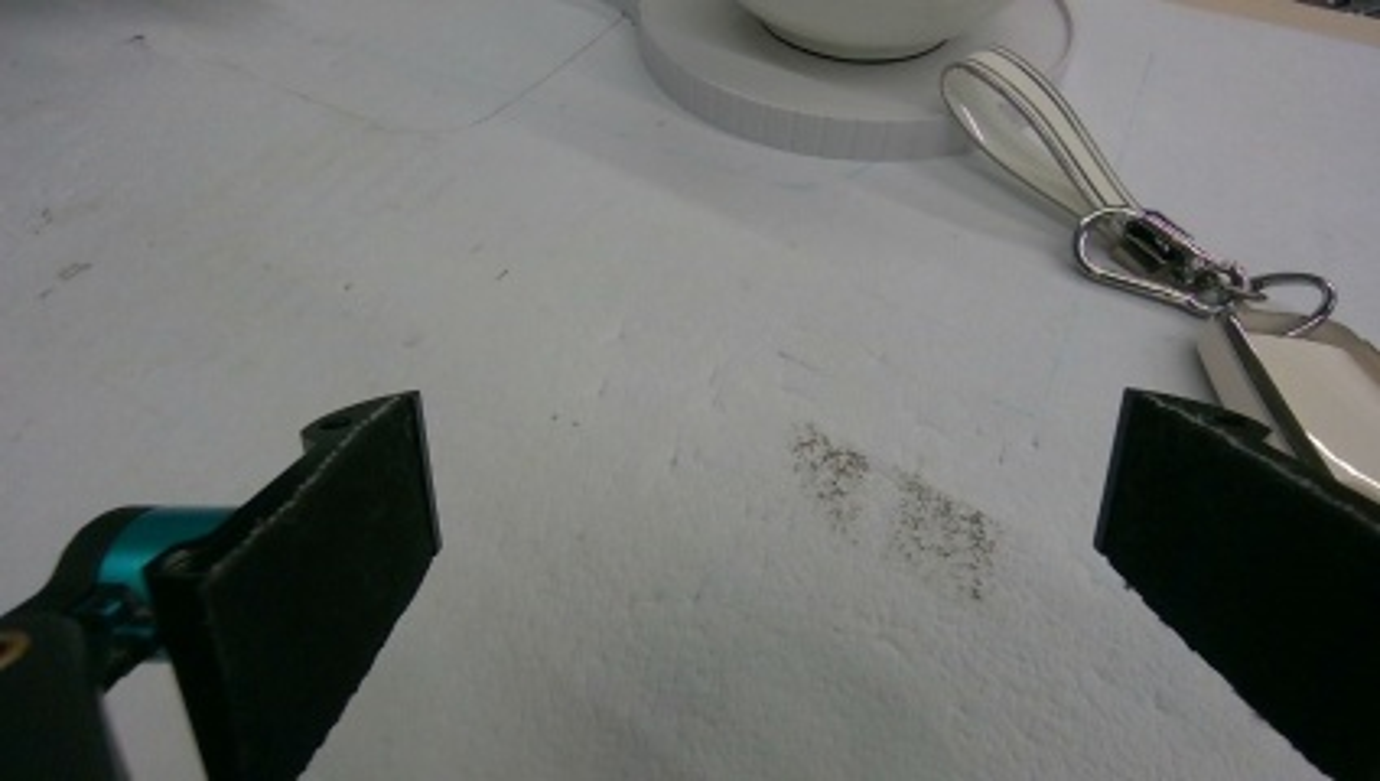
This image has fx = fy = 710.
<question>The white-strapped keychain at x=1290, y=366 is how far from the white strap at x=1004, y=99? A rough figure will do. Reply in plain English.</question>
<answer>Roughly 11 cm in a straight line.</answer>
